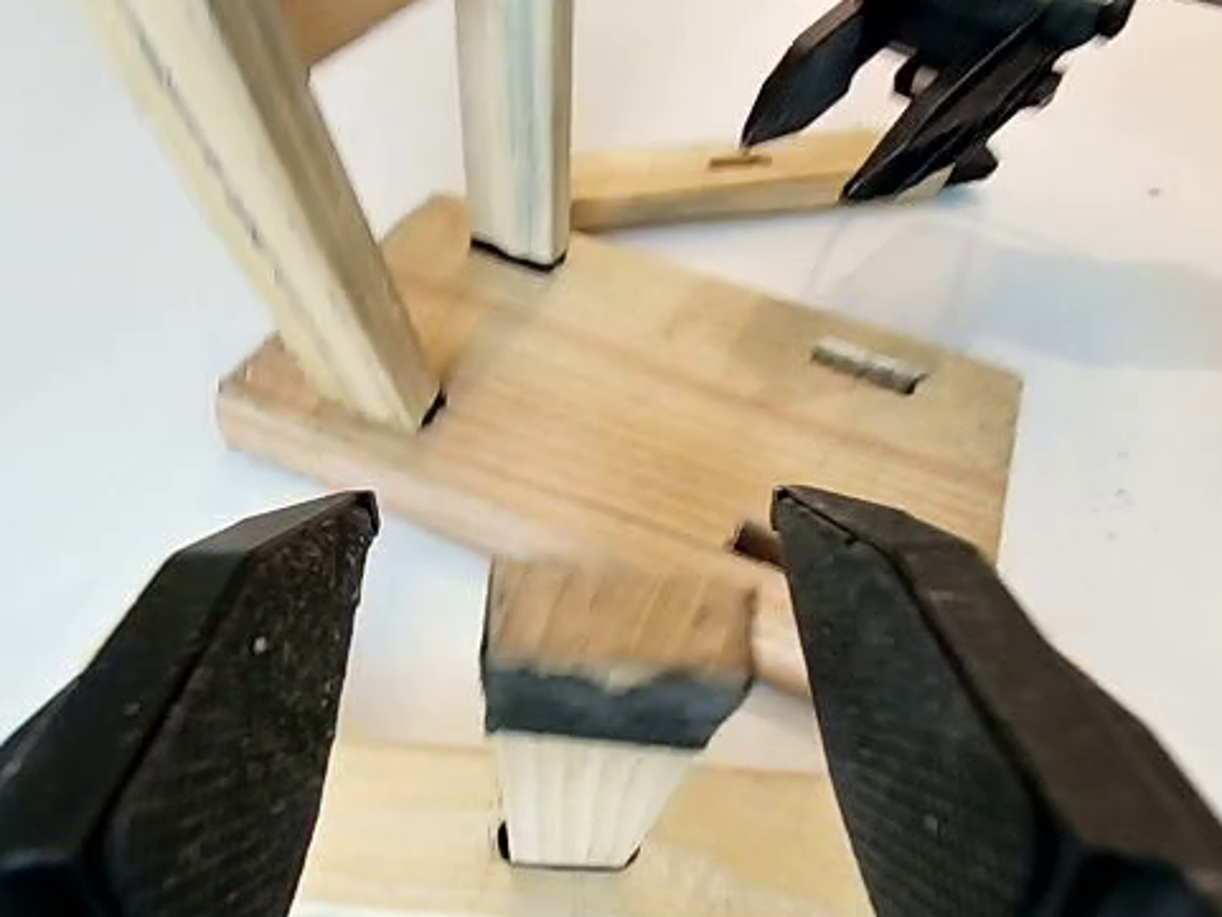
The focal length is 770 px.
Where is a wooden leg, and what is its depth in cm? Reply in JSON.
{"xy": [514, 6], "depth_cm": 22.7}
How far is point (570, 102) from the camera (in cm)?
26.0
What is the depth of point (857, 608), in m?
0.08
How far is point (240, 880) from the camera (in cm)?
6.5
